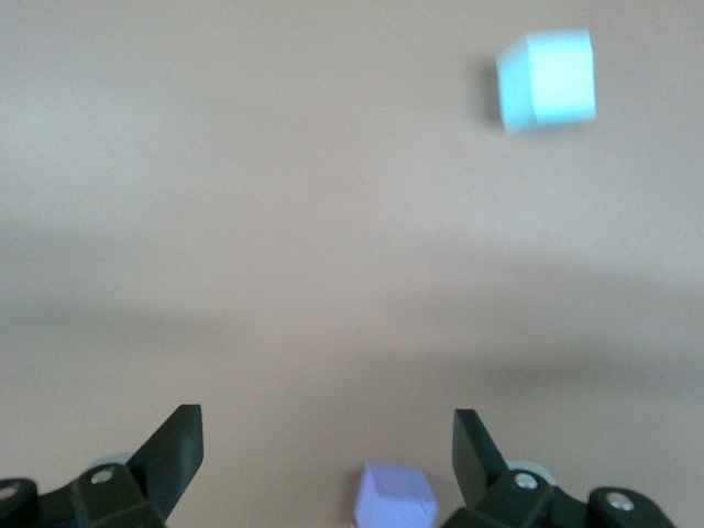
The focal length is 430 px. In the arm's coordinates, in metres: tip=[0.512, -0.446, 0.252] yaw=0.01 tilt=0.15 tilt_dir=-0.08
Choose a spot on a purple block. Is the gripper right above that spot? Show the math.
Purple block: pixel (394, 497)
Where the gripper would land: (305, 305)
Error right in the picture: about 0.075 m
Error up in the picture: about -0.180 m
Picture right, in the arm's axes = (cos(yaw), sin(yaw)) = (cos(0.01), sin(0.01)) = (1.000, 0.010)
Picture up, in the arm's axes = (-sin(yaw), cos(yaw)) = (-0.010, 1.000)
Move = error right * picture right + error up * picture up = 0.075 * (1.000, 0.010) + (-0.180) * (-0.010, 1.000) = (0.077, -0.179) m
Goal = tip + move = (0.512, -0.446) + (0.077, -0.179) = (0.589, -0.625) m
Distance to move = sqrt(0.077^2 + (-0.179)^2) = 0.195 m
Lined up (within 0.02 m)? 0.195 >= 0.02, so no
